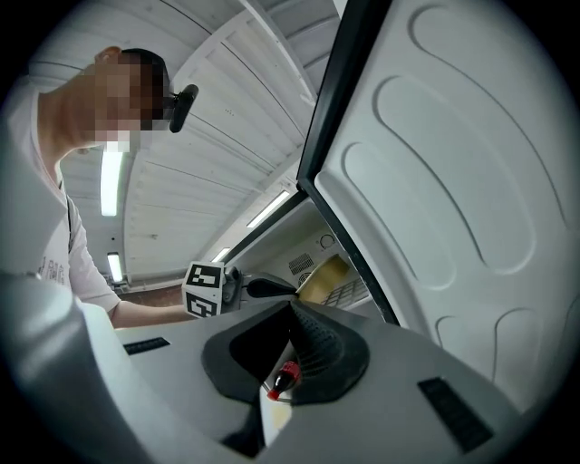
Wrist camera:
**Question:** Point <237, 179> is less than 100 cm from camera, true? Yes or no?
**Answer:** no

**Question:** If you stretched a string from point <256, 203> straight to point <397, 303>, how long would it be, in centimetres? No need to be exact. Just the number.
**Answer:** 273

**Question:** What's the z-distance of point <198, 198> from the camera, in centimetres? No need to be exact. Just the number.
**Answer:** 194

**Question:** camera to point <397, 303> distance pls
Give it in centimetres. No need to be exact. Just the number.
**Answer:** 10

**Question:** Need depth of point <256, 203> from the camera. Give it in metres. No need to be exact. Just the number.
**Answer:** 2.64

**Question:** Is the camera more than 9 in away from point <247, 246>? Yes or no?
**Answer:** yes

